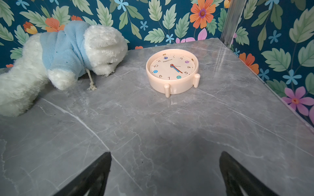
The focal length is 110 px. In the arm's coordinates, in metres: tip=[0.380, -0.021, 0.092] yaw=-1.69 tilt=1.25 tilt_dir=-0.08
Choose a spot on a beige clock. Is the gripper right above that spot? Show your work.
Beige clock: pixel (172, 71)
Going straight down, the gripper lands at: (167, 178)
Offset right in the image ≈ 0.018 m
Offset up in the image ≈ 0.179 m
Image right, in the arm's axes = (cos(yaw), sin(yaw)) = (cos(-1.69), sin(-1.69)) = (-0.119, -0.993)
Image up, in the arm's axes = (-sin(yaw), cos(yaw)) = (0.993, -0.119)
Move = offset right × image right + offset up × image up = 0.018 × (-0.119, -0.993) + 0.179 × (0.993, -0.119) = (0.176, -0.039) m
Target = tip + move = (0.380, -0.021) + (0.176, -0.039) = (0.556, -0.060) m
Distance to move = √(0.176² + (-0.039)²) = 0.180 m
Lined up (within 0.02 m)? 0.180 ≥ 0.02, so no
